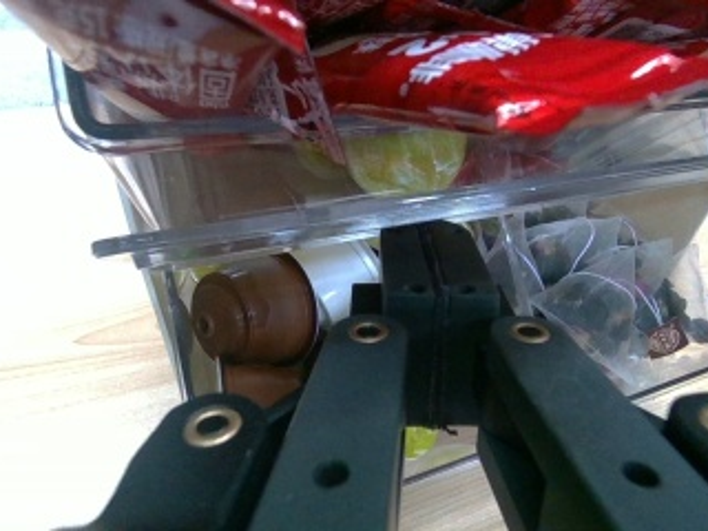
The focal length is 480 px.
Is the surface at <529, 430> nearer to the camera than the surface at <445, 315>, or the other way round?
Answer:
surface at <529, 430>
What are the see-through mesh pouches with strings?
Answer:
They look like tea bags.
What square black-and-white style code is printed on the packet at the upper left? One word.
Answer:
QR
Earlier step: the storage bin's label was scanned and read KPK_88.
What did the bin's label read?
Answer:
The bin's label read KPK_88.
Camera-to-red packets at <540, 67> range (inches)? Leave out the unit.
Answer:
1.8
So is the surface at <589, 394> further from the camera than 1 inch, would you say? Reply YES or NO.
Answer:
YES
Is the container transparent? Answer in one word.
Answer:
Yes
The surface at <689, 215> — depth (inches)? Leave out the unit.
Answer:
9.5
